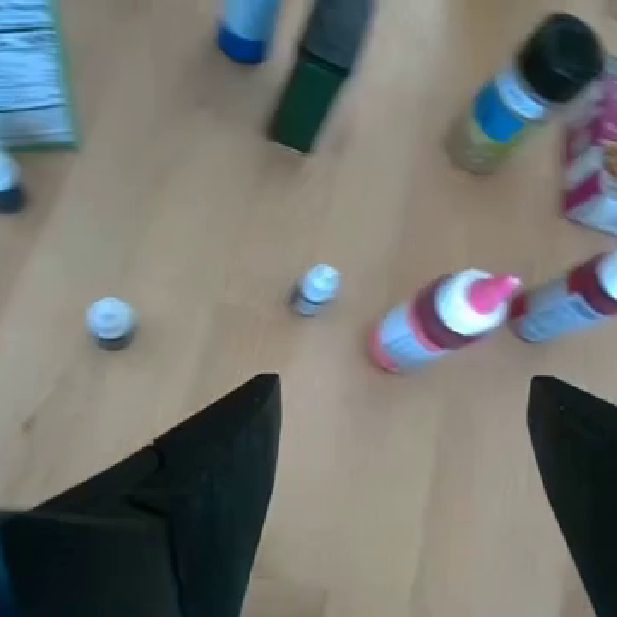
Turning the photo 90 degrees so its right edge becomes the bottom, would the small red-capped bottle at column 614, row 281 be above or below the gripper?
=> below
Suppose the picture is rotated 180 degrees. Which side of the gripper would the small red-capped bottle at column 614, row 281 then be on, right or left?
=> left
